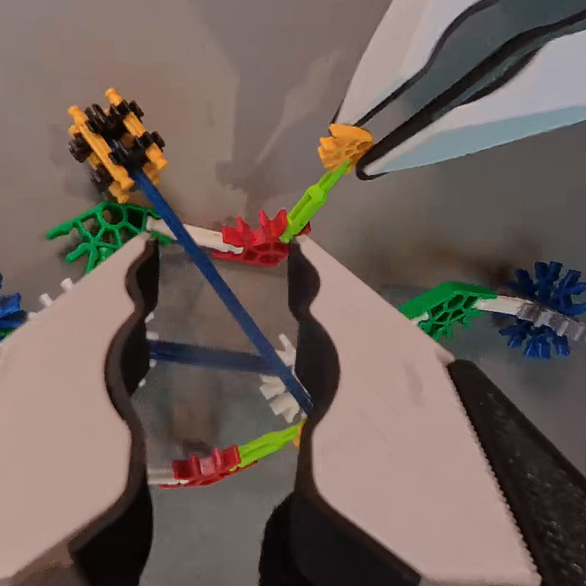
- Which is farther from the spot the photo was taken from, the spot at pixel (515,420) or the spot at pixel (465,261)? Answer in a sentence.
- Of the spot at pixel (515,420) and the spot at pixel (465,261), the camera is farther from the spot at pixel (465,261).
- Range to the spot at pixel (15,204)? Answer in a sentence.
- The camera sees the spot at pixel (15,204) at a depth of 16.0 cm.
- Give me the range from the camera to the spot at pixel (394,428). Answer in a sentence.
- The camera is separated from the spot at pixel (394,428) by 8.4 cm.
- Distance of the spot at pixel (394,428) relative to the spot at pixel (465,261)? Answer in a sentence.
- A string stretched from the spot at pixel (465,261) to the spot at pixel (394,428) would measure 16.8 cm.
